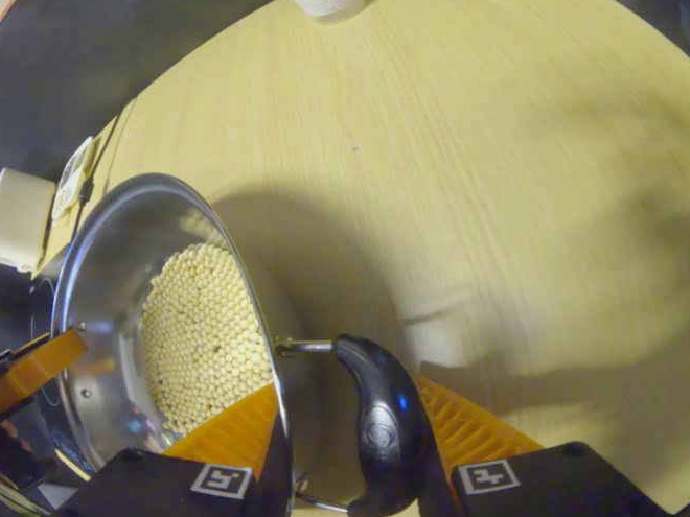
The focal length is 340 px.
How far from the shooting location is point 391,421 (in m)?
0.090

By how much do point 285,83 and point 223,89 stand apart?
0.097 m

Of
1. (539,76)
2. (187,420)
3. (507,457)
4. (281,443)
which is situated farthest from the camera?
(187,420)

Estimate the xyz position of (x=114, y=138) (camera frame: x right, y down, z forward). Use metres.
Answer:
(-0.389, -0.224, 0.433)

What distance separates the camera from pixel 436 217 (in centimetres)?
17.1

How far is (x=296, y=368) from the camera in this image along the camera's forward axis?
4.86 inches

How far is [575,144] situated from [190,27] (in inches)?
19.78

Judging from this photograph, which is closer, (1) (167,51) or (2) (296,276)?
(2) (296,276)

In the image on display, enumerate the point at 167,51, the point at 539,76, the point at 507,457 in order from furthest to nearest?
1. the point at 167,51
2. the point at 539,76
3. the point at 507,457

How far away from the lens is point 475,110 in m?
0.172

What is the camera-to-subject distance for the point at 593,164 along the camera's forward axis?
0.134 metres

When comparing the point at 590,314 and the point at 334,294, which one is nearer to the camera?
the point at 590,314

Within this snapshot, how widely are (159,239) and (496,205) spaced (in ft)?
0.769

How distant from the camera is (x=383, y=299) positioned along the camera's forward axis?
0.575 feet

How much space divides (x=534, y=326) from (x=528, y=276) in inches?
1.08

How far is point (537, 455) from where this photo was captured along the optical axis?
2.46 inches

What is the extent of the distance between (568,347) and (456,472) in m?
0.098

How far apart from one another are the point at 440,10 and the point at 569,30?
0.110 m

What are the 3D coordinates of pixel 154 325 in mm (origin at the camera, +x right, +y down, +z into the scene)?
(-160, 65, 246)

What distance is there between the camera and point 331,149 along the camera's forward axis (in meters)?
0.213

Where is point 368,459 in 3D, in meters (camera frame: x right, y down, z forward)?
(0.007, 0.071, 0.088)

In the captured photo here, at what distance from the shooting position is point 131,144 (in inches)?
15.26
